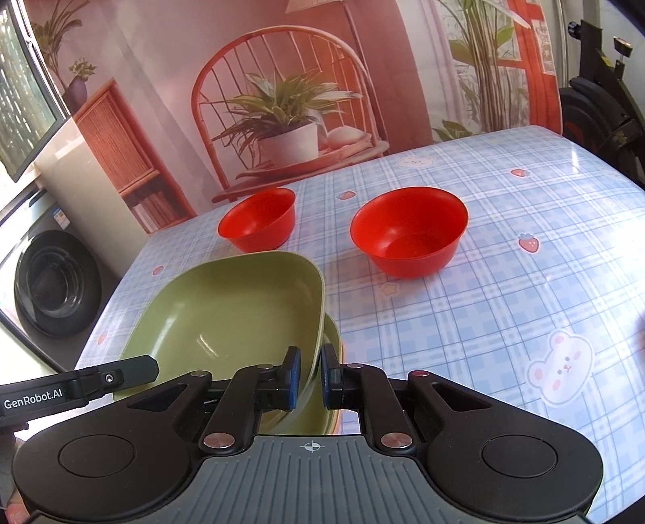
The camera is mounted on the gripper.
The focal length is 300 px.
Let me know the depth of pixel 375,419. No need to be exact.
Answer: 6 cm.
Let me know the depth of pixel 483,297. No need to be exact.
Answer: 24 cm.
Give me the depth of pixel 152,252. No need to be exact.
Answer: 59 cm.
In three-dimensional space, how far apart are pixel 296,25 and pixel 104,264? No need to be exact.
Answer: 145 cm.
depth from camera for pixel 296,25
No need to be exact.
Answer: 46 cm.
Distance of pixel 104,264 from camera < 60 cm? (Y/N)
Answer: N.
